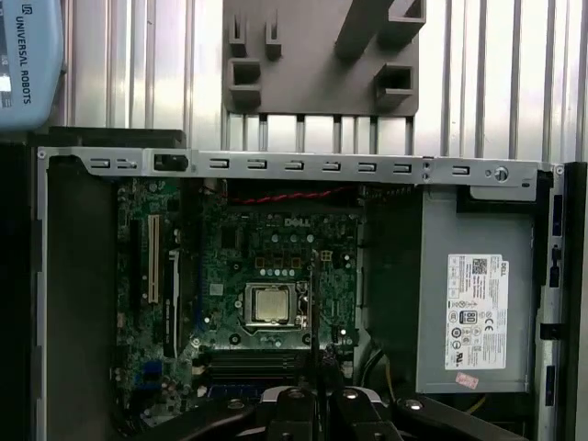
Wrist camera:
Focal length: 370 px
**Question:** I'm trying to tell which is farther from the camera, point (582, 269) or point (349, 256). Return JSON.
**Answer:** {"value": "point (349, 256)"}

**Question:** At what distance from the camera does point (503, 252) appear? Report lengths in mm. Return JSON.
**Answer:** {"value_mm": 242}

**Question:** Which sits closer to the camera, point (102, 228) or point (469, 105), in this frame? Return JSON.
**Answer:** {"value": "point (102, 228)"}

